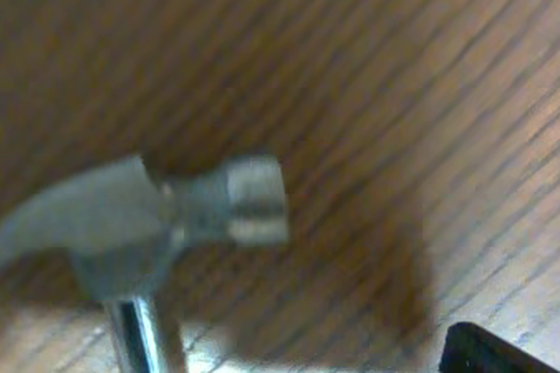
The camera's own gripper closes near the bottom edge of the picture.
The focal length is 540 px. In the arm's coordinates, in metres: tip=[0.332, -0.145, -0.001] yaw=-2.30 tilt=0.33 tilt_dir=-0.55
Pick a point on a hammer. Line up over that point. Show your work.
Hammer: pixel (123, 216)
Where the gripper would land: (208, 343)
Error right in the picture ≈ -0.015 m
Error up in the picture ≈ 0.026 m
Picture right, in the arm's axes = (cos(yaw), sin(yaw)) = (cos(-2.30), sin(-2.30)) = (-0.666, -0.746)
Picture up, in the arm's axes = (-sin(yaw), cos(yaw)) = (0.746, -0.666)
Move = error right × picture right + error up × picture up = -0.015 × (-0.666, -0.746) + 0.026 × (0.746, -0.666) = (0.029, -0.006) m
Target = tip + move = (0.332, -0.145) + (0.029, -0.006) = (0.361, -0.151) m
Length of the move = √(0.029² + (-0.006)²) = 0.030 m
Lined up already (within 0.02 m)? 0.030 ≥ 0.02, so no
